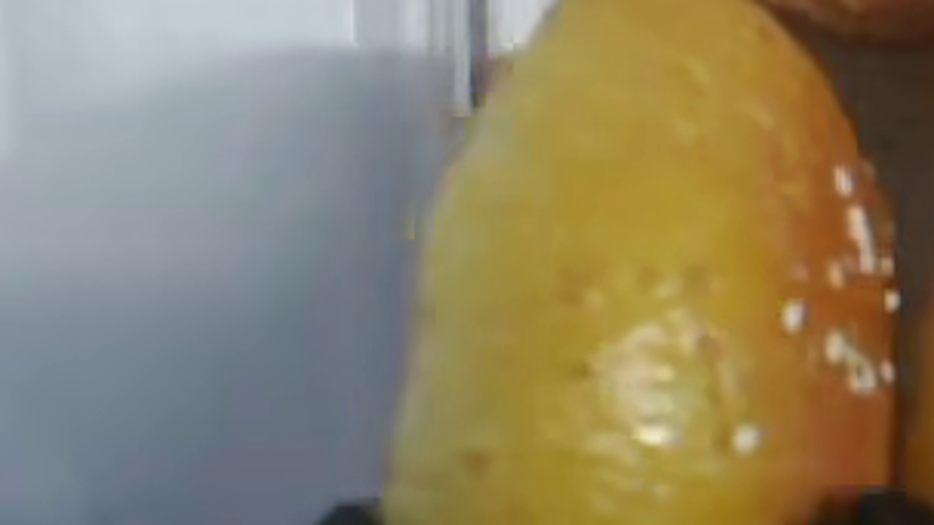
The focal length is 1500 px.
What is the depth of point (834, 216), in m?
0.12
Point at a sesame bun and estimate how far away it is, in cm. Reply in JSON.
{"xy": [631, 391], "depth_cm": 10.4}
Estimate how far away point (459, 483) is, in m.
0.10
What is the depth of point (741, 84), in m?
0.12
